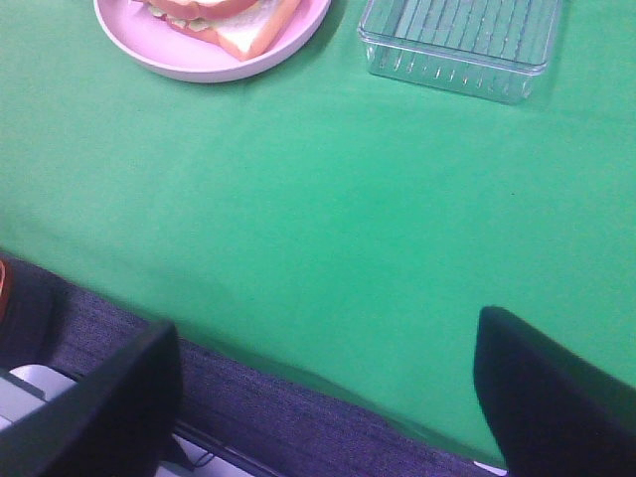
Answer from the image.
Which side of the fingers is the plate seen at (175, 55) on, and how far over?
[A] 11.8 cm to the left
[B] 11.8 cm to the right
[A]
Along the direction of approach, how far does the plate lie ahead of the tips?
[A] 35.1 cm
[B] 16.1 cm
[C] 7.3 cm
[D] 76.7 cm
[A]
